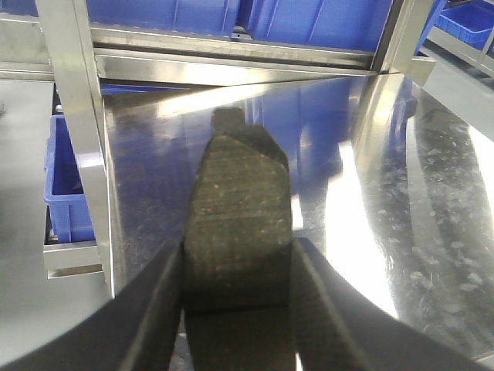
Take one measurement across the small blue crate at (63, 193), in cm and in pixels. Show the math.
True size ≈ 29.6 cm
Edges: (49, 138), (76, 241)
Size in the image = sqrt((76 - 49)^2 + (241 - 138)^2) = 106 px
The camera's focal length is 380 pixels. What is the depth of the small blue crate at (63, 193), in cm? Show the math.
Distance = focal length * true size / size in the image = 380 * 29.6 / 106 = 106.1 cm
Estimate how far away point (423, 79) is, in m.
0.92
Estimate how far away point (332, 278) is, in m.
0.09
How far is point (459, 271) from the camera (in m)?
0.42
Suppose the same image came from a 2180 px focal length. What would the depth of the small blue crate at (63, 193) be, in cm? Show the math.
Distance = focal length * true size / size in the image = 2180 * 29.6 / 106 = 608.8 cm
